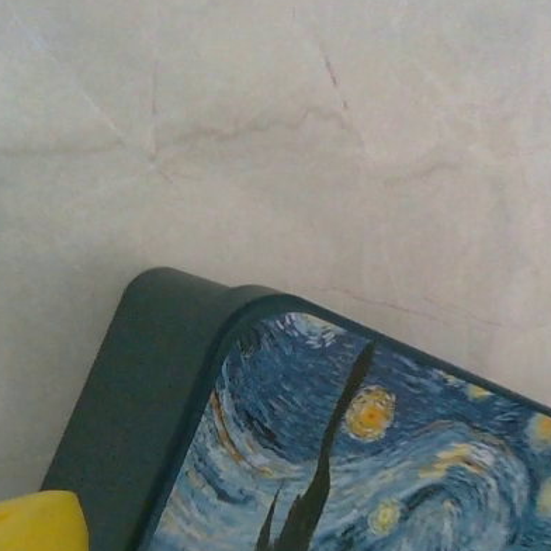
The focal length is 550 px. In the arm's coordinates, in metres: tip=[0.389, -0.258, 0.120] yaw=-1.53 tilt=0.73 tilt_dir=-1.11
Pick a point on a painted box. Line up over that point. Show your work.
Painted box: pixel (336, 506)
Spot straight below the gripper: (286, 471)
Error right in the image ≈ 0.012 m
Error up in the image ≈ -0.013 m
Image right, in the arm's axes = (cos(yaw), sin(yaw)) = (cos(-1.53), sin(-1.53)) = (0.041, -0.999)
Image up, in the arm's axes = (-sin(yaw), cos(yaw)) = (0.999, 0.041)
Move = error right * image right + error up * image up = 0.012 * (0.041, -0.999) + (-0.013) * (0.999, 0.041) = (-0.012, -0.013) m
Target = tip + move = (0.389, -0.258) + (-0.012, -0.013) = (0.377, -0.271) m
Distance to move = sqrt((-0.012)^2 + (-0.013)^2) = 0.018 m
Lined up to begin with (within 0.02 m)? 0.018 < 0.02, so yes
